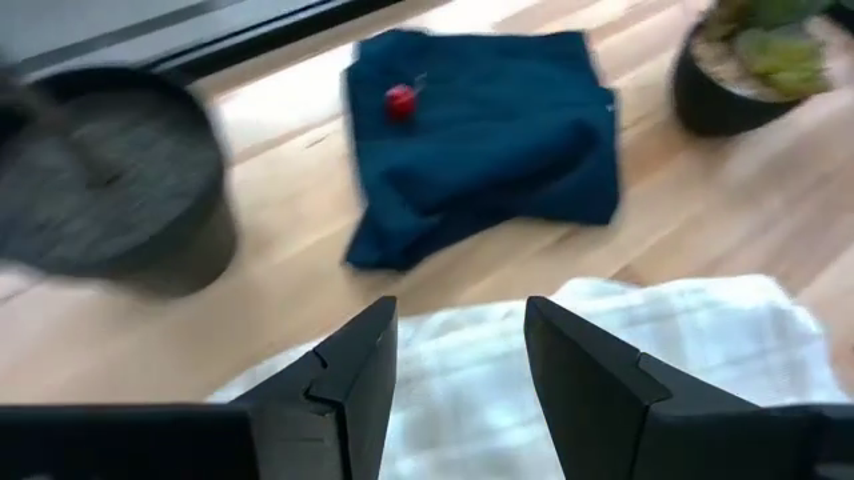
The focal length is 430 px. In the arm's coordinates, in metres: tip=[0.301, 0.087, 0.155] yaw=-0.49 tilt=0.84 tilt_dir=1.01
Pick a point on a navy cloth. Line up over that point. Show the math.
Navy cloth: pixel (502, 152)
Where the gripper would land: (428, 398)
Offset right in the picture: about 0.050 m
Offset up in the picture: about 0.161 m
Picture right, in the arm's axes = (cos(yaw), sin(yaw)) = (cos(-0.49), sin(-0.49)) = (0.882, -0.471)
Picture up, in the arm's axes = (-sin(yaw), cos(yaw)) = (0.471, 0.882)
Move = offset right * picture right + offset up * picture up = 0.050 * (0.882, -0.471) + 0.161 * (0.471, 0.882) = (0.120, 0.118) m
Target = tip + move = (0.301, 0.087) + (0.120, 0.118) = (0.421, 0.205) m
Distance to move = sqrt(0.120^2 + 0.118^2) = 0.168 m
Lined up before moving (within 0.02 m)? 0.168 >= 0.02, so no
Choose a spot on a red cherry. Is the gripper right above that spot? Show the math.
Red cherry: pixel (402, 94)
Where the gripper would land: (428, 398)
Offset right in the picture: about -0.021 m
Offset up in the picture: about 0.227 m
Picture right, in the arm's axes = (cos(yaw), sin(yaw)) = (cos(-0.49), sin(-0.49)) = (0.882, -0.471)
Picture up, in the arm's axes = (-sin(yaw), cos(yaw)) = (0.471, 0.882)
Move = offset right * picture right + offset up * picture up = -0.021 * (0.882, -0.471) + 0.227 * (0.471, 0.882) = (0.088, 0.210) m
Target = tip + move = (0.301, 0.087) + (0.088, 0.210) = (0.389, 0.297) m
Distance to move = sqrt(0.088^2 + 0.210^2) = 0.228 m
Lined up (within 0.02 m)? 0.228 >= 0.02, so no
